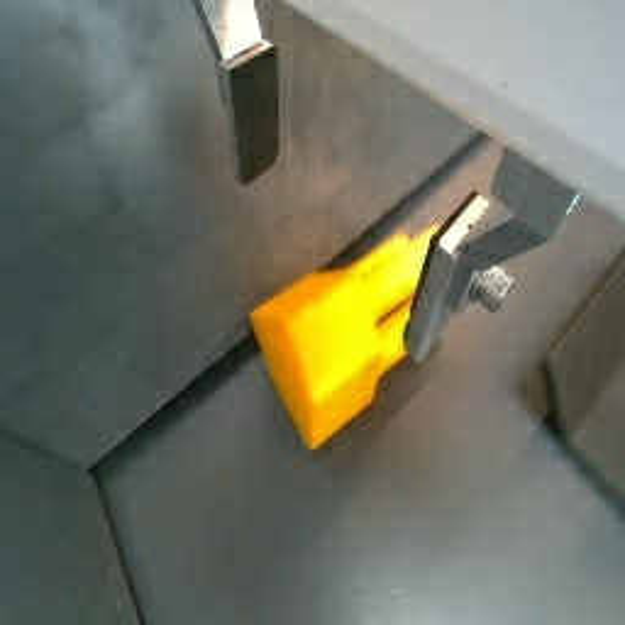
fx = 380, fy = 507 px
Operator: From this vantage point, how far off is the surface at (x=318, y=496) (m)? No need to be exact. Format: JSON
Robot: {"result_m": 0.20}
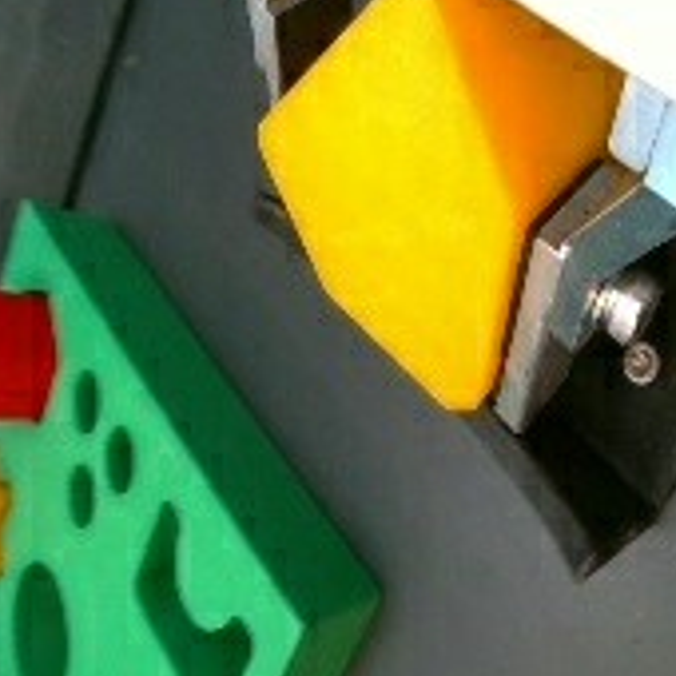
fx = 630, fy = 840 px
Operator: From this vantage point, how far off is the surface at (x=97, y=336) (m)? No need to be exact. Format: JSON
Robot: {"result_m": 0.28}
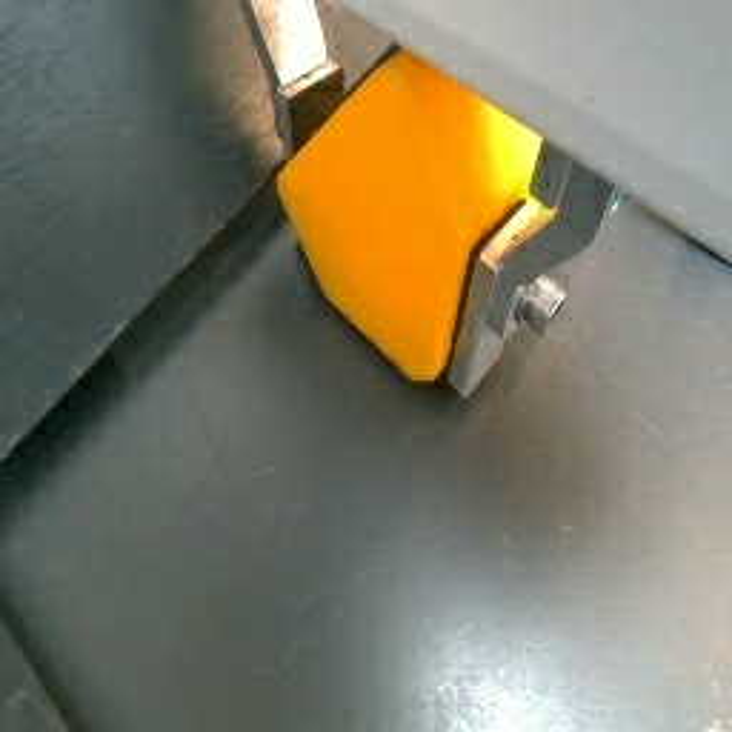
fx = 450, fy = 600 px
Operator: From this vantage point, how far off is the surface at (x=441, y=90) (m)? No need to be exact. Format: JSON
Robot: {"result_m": 0.10}
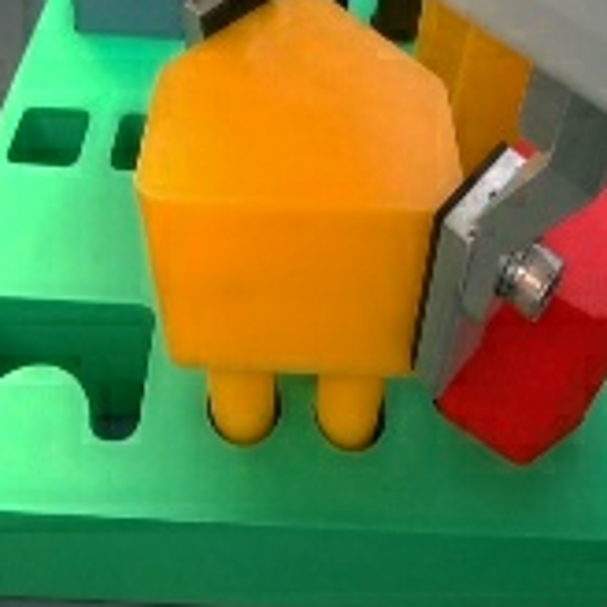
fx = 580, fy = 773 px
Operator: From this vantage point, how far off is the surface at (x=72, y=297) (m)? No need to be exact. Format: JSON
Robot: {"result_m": 0.19}
